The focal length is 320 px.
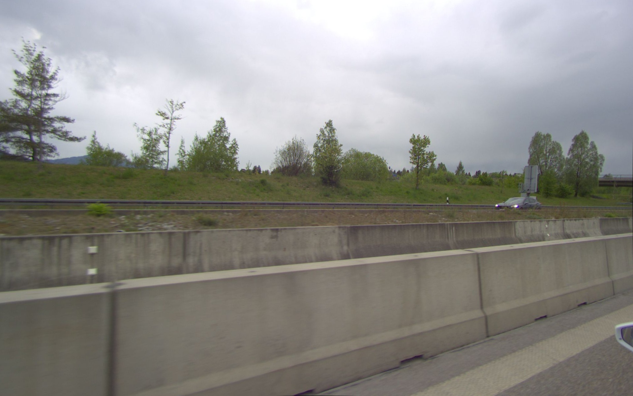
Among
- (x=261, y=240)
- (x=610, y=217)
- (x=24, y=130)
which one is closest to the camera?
(x=261, y=240)

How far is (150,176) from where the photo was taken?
24.8m

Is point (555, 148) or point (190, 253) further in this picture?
point (555, 148)

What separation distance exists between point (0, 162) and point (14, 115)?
4.68m

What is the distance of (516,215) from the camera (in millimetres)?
12240

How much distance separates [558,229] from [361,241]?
32.6 ft

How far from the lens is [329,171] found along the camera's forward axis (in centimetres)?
3366

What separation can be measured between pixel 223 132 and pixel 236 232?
31.7m

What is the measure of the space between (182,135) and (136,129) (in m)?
4.09

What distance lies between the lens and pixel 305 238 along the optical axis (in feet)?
22.3

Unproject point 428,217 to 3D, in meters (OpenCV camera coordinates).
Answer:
(3.31, 0.50, 9.83)

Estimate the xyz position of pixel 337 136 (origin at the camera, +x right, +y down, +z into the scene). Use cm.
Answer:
(263, -864, 4559)

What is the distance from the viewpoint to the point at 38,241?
458cm

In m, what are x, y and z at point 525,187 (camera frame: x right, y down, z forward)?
(26.59, -1.53, 41.83)

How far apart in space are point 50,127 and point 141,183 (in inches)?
378

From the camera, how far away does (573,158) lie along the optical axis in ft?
241

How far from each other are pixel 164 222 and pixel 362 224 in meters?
4.40

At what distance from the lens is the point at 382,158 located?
52.1 metres

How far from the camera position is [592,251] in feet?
17.2

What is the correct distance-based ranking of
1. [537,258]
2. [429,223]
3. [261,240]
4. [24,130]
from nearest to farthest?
[537,258] < [261,240] < [429,223] < [24,130]

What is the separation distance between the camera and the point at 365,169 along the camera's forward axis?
43.2 meters

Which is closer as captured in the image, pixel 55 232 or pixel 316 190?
pixel 55 232

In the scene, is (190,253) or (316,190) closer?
(190,253)
